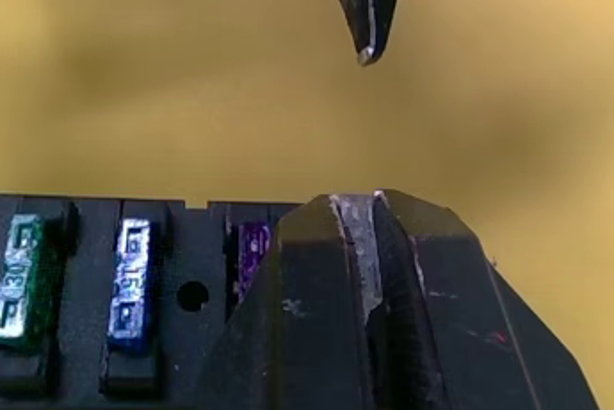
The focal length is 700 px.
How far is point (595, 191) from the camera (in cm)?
16.6
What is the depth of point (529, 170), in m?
0.17
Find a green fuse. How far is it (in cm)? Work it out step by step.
Position in the image: (29, 284)
Edge pixels: (17, 346), (41, 218)
Size in the image = √((41 − 17)² + (346 − 218)²) = 130 px
Actual size ≈ 2.0 cm
Distance = focal length × actual size ÷ size in the image = 700 × 2.0 ÷ 130 = 10.8 cm
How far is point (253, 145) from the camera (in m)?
0.16
